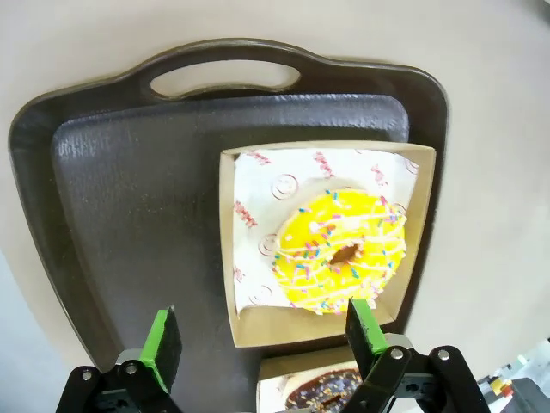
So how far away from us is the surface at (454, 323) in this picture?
32.4cm
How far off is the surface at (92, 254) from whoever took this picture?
21.0cm
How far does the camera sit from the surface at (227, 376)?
28.5cm
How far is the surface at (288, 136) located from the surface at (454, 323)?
31.3cm
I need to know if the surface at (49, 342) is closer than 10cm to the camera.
no
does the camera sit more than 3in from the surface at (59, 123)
yes
